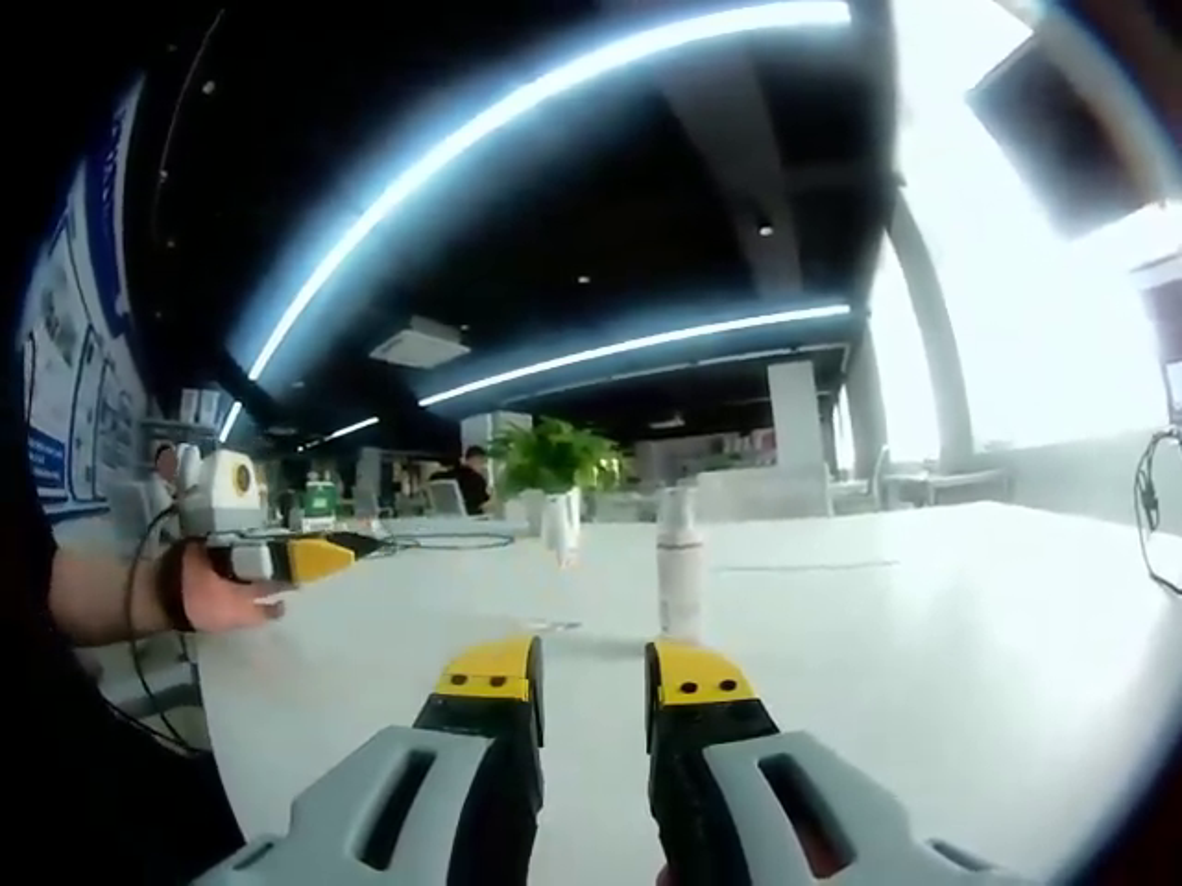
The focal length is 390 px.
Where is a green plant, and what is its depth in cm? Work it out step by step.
Position in the image: (551, 456)
Edges: (499, 463), (614, 446)
Apparent size = √((614 − 499)² + (463 − 446)²) = 116 px
Physical size ≈ 29.8 cm
Distance = focal length × physical size ÷ apparent size = 390 × 29.8 ÷ 116 = 100.2 cm
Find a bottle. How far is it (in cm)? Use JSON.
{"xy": [678, 536], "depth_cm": 27.1}
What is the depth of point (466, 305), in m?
3.218
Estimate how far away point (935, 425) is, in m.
1.938
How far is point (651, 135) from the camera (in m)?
1.679
